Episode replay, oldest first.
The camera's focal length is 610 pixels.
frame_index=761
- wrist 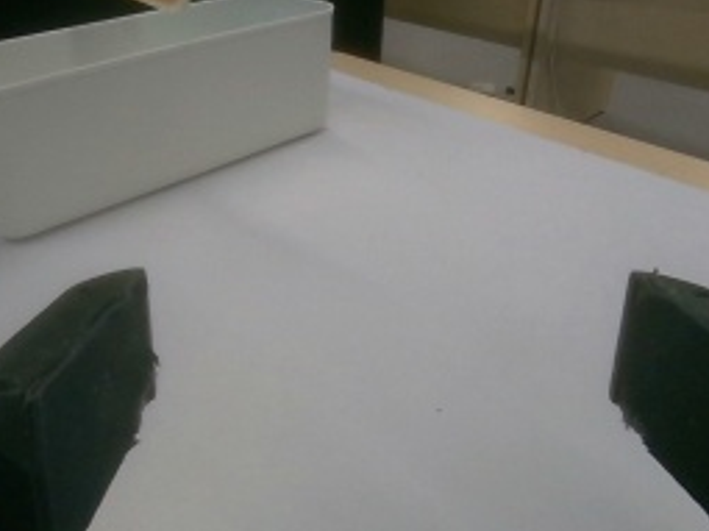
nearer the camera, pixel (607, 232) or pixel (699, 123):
pixel (607, 232)
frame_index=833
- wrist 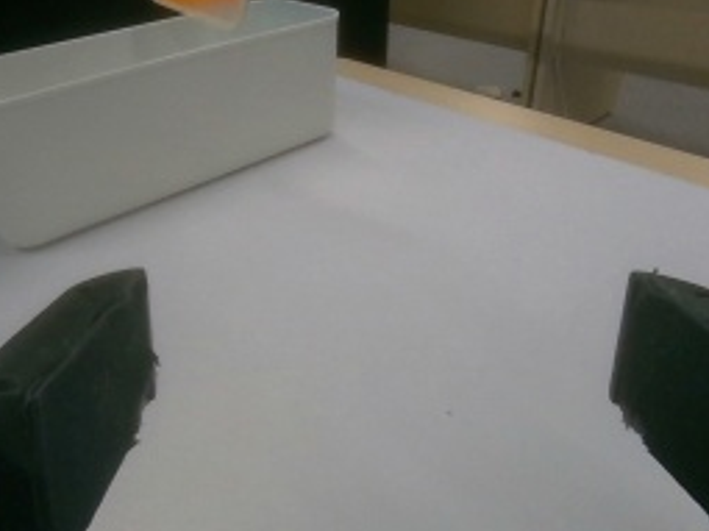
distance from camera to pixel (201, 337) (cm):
29.9
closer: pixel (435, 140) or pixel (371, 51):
pixel (435, 140)
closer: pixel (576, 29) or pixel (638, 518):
pixel (638, 518)
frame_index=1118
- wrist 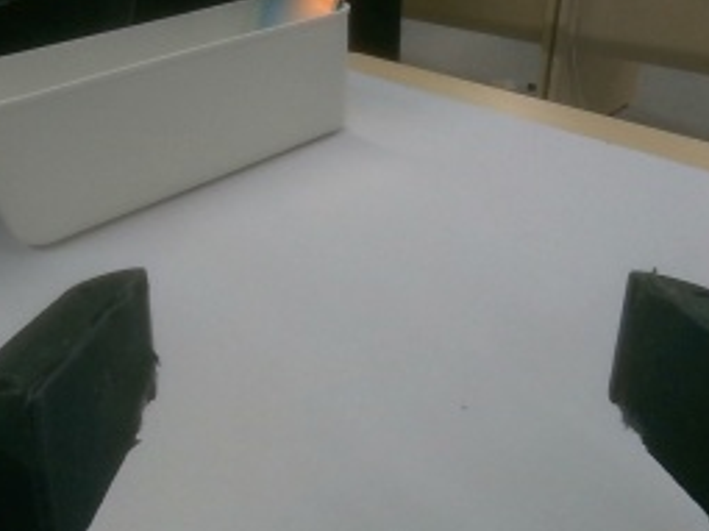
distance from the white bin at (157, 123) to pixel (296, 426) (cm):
22.4
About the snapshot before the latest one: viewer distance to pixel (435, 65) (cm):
202.6
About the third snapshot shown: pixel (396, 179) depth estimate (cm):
42.2
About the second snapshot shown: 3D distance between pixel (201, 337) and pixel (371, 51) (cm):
114.2
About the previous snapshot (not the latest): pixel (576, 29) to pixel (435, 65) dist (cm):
48.2
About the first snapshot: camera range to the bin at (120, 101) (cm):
35.9
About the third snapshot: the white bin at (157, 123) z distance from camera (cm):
37.4
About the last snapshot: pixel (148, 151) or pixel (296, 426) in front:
pixel (296, 426)
